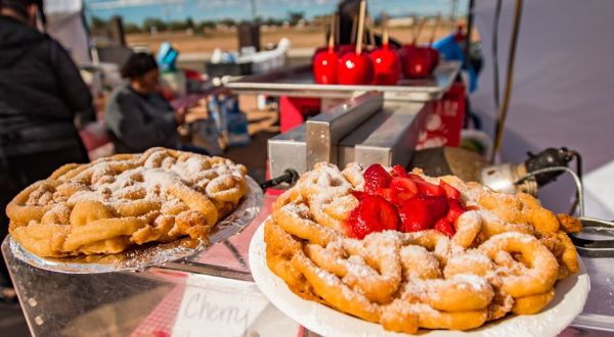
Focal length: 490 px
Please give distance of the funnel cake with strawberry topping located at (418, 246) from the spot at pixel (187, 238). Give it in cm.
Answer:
The estimated distance from the spot at pixel (187, 238) to the funnel cake with strawberry topping located at (418, 246) is 17.5 centimeters.
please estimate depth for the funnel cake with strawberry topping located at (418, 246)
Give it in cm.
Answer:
In this image, the depth of the funnel cake with strawberry topping located at (418, 246) is roughly 31.1 centimeters.
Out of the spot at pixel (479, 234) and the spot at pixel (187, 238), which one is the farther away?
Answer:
As for the spot at pixel (479, 234) and the spot at pixel (187, 238), the farther away is the spot at pixel (187, 238).
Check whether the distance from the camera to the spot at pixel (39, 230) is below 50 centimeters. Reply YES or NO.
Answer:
YES
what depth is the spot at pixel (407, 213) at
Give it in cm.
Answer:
The spot at pixel (407, 213) is at a depth of 33.4 centimeters.
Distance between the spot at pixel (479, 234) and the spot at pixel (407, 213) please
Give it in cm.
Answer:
The spot at pixel (479, 234) and the spot at pixel (407, 213) sit about 4.8 centimeters from each other.
